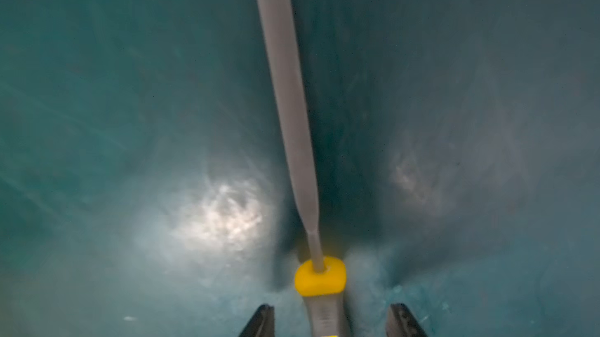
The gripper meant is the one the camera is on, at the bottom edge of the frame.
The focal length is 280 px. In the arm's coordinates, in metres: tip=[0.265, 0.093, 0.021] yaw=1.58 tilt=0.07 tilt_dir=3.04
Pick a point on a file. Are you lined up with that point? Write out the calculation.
File: at (292, 117)
Going straight down, the gripper lands at: (318, 325)
Gap right in the picture ≈ -0.008 m
Gap up in the picture ≈ 0.066 m
Picture right, in the arm's axes = (cos(yaw), sin(yaw)) = (cos(1.58), sin(1.58)) = (-0.009, 1.000)
Picture up, in the arm's axes = (-sin(yaw), cos(yaw)) = (-1.000, -0.009)
Move = gap right × picture right + gap up × picture up = -0.008 × (-0.009, 1.000) + 0.066 × (-1.000, -0.009) = (-0.066, -0.009) m
Target = tip + move = (0.265, 0.093) + (-0.066, -0.009) = (0.199, 0.084) m
Length of the move = √((-0.066)² + (-0.009)²) = 0.067 m
Lined up (within 0.02 m)? 0.067 ≥ 0.02, so no
